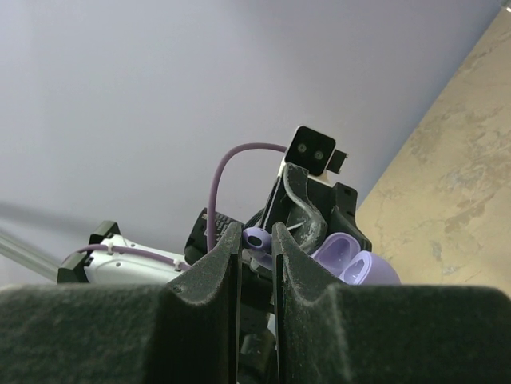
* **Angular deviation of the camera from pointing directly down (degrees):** 83
